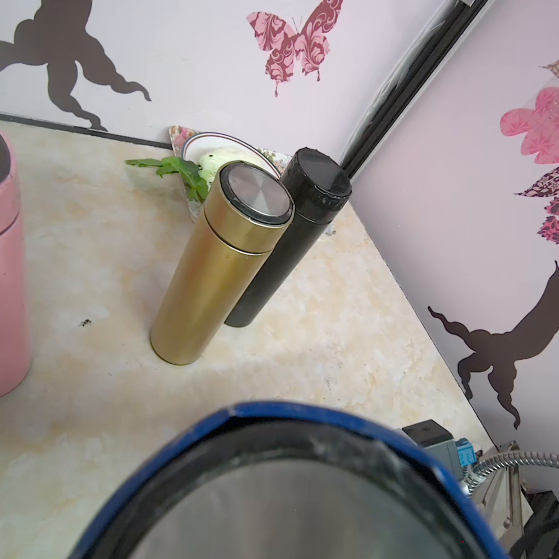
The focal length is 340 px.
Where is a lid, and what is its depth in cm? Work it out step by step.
Pixel: (317, 185)
Edge pixels: (286, 168), (344, 203)
Apparent size = √((344 - 286)² + (203 - 168)²) = 68 px
Actual size ≈ 5.9 cm
Distance from the camera = focal length × actual size / apparent size = 340 × 5.9 / 68 = 29.5 cm
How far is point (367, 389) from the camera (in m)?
0.504
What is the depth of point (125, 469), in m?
0.301
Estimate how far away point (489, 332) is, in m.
0.649
